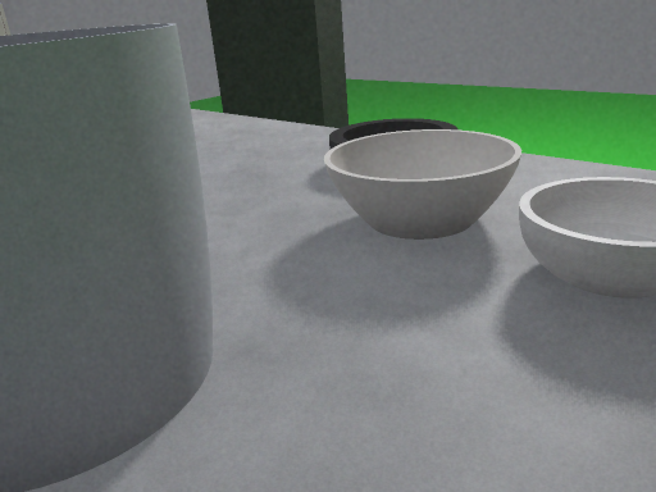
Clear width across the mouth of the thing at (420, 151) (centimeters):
10
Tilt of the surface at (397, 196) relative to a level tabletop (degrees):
68
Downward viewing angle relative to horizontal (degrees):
24
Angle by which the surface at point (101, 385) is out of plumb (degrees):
7
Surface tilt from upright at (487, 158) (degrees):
25
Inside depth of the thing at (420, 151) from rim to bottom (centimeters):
4
